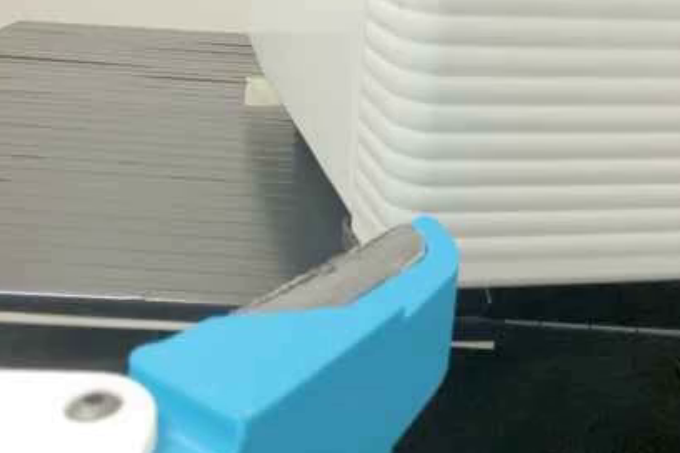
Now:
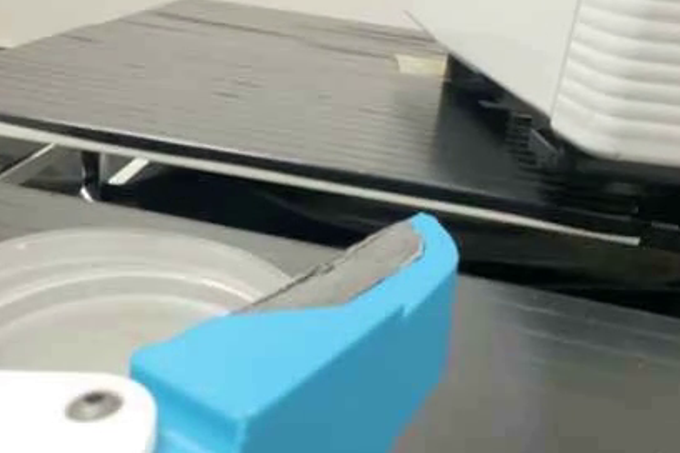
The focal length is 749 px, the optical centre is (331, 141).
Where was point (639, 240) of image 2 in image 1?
[493, 344]
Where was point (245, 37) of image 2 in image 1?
[65, 75]
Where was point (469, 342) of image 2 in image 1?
out of view
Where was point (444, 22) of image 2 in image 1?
[271, 52]
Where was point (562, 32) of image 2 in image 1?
[354, 103]
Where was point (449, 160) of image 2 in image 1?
[263, 250]
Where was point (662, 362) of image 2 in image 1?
out of view
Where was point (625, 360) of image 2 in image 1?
out of view
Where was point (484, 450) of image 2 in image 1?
out of view
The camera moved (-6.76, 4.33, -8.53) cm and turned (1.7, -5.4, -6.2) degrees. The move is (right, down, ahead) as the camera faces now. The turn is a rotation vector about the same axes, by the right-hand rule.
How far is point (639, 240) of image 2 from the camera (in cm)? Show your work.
Same point in image 1: (493, 344)
Lens distortion: small
With the camera's turn undone = (493, 344) rotated by (-1.7, 5.4, 6.2) degrees = (545, 394)
Disparity in y = 394 - 240 = 154 px
Pixels from centre = 394 - 141 = 253 px
Depth = (focal length × move down - pixels from centre × move ahead) / disparity = (749 × 4.33 - 253 × (-8.53)) / 154 = (3243.17 - (-2158.09)) / 154 = 5401.26 / 154 = 35.1 cm
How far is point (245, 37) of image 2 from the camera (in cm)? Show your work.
Same point in image 1: (65, 75)
Lens distortion: small
With the camera's turn undone = (65, 75) rotated by (-1.7, 5.4, 6.2) degrees = (150, 75)
Disparity in x = 150 - 245 = -95 px
Pixels from centre = 150 - 331 = -181 px
Depth = (focal length × move right - pixels from centre × move ahead) / disparity = (749 × (-6.76) - (-181) × (-8.53)) / (-95) = (-5063.24 - 1543.93) / (-95) = -6607.17 / (-95) = 69.5 cm
